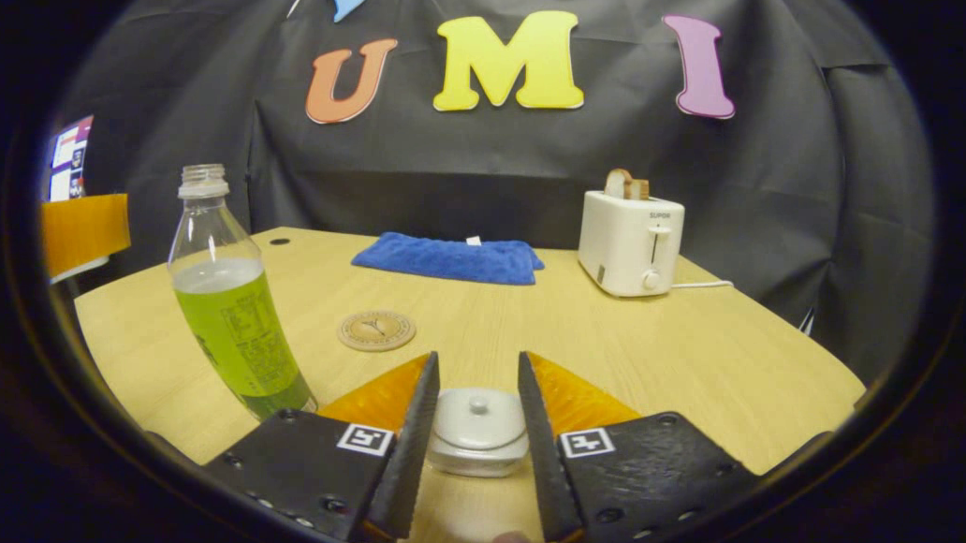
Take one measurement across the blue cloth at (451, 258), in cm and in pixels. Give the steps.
True size ≈ 37.0 cm
Endpoints: (360, 252), (544, 265)
Size in the image = √((544 - 360)² + (265 - 252)²) = 184 px
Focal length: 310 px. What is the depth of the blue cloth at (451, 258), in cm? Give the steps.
Depth = focal length · true size / size in the image = 310 · 37.0 / 184 = 62.3 cm
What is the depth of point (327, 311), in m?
0.36
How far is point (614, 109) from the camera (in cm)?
57.9
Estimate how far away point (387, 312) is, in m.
0.37
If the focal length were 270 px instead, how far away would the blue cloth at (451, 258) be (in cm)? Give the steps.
Depth = focal length · true size / size in the image = 270 · 37.0 / 184 = 54.3 cm
